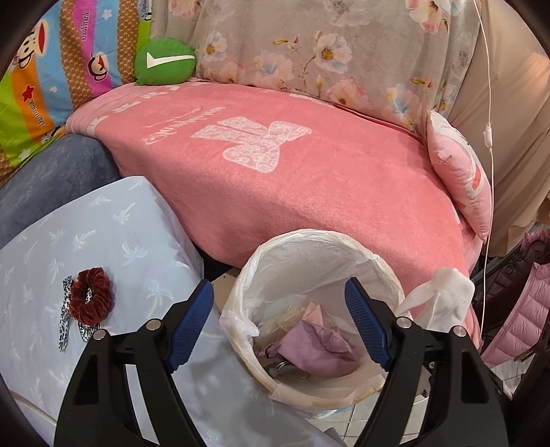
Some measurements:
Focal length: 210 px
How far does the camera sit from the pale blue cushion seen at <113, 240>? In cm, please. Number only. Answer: 25.4
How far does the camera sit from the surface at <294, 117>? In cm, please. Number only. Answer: 57.7
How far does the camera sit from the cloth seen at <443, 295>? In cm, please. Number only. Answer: 11.1
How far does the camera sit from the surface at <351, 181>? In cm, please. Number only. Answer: 39.3
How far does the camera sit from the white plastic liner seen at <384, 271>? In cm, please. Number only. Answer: 29.0
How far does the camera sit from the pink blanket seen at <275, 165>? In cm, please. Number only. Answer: 37.8
